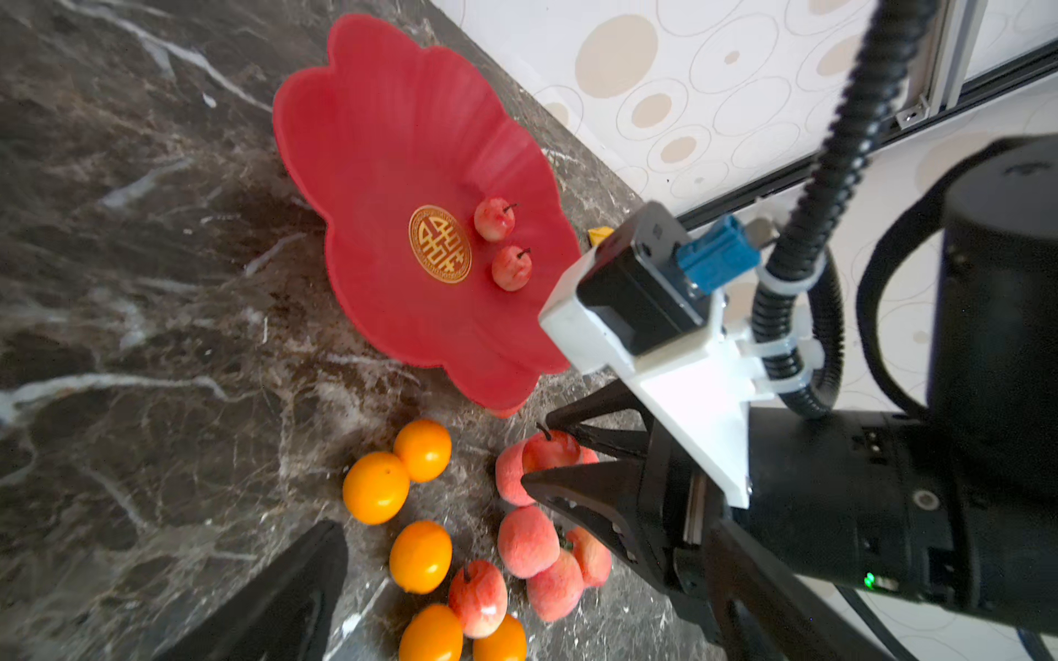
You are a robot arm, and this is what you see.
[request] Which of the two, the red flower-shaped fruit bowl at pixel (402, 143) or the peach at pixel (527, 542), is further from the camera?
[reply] That's the red flower-shaped fruit bowl.
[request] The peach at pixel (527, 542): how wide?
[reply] That'd be about 3.9 centimeters.
